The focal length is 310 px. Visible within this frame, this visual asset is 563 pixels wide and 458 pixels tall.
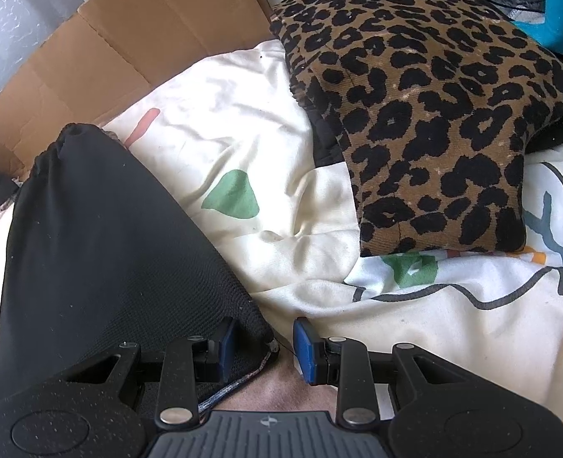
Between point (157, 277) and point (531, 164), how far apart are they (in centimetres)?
24.9

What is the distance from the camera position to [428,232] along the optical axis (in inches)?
5.14

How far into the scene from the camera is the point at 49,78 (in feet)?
1.38

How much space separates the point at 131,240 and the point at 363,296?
0.16 metres

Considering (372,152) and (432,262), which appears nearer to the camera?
(432,262)

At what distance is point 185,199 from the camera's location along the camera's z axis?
0.853 ft

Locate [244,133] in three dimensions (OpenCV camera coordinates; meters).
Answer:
(-0.033, -0.087, 0.272)

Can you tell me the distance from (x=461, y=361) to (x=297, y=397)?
0.08 m

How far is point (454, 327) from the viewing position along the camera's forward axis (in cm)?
12.2

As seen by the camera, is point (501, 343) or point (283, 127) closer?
point (501, 343)

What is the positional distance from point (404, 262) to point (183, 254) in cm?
12.4

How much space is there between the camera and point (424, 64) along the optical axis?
0.501 ft

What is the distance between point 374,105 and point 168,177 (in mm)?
203

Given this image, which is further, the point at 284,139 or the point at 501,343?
the point at 284,139

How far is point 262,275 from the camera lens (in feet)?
0.57

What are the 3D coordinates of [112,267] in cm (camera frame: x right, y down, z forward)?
(-12.0, 2.6, 19.7)

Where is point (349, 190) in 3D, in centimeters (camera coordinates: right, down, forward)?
(4.5, -2.6, 20.1)

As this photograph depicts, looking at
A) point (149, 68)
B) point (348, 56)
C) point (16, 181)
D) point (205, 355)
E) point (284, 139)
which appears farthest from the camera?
point (16, 181)

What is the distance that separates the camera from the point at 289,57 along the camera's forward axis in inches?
8.45

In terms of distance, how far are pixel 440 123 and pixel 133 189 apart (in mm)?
220

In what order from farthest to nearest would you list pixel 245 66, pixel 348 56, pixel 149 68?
pixel 149 68 > pixel 245 66 > pixel 348 56

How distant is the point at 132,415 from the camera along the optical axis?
50 mm

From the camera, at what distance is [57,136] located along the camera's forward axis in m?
0.55
